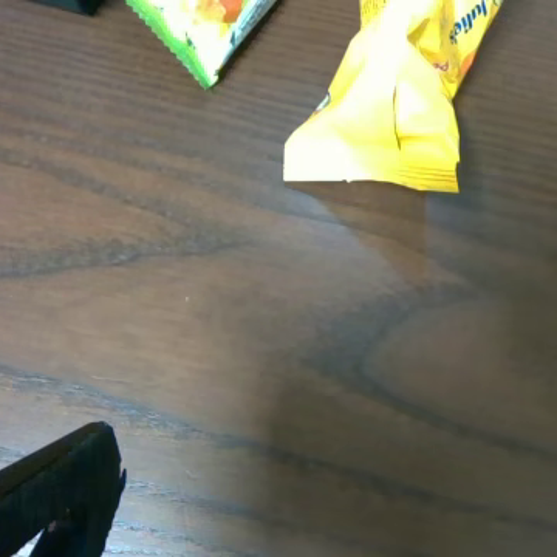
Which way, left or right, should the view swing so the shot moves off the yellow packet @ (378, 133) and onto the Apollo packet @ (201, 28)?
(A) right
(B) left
B
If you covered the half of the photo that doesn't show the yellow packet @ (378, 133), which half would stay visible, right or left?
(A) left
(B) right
B
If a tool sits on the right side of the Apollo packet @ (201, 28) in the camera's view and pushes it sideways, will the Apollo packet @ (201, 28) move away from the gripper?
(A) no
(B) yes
B
